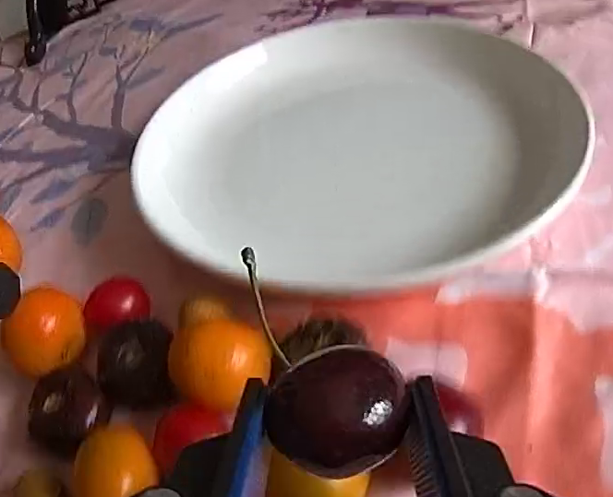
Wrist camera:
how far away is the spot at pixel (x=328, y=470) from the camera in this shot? Around 11.2 centimetres.
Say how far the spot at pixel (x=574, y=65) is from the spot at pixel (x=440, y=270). Straight line: 24.9 centimetres.
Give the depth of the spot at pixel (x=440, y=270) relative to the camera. Approximately 21.4 centimetres.
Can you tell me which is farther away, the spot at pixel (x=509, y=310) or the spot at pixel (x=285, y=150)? The spot at pixel (x=285, y=150), I'd say.
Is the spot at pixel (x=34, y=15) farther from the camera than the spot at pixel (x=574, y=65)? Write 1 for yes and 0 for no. 1
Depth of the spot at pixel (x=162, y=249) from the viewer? The spot at pixel (x=162, y=249) sits about 30.5 centimetres away.
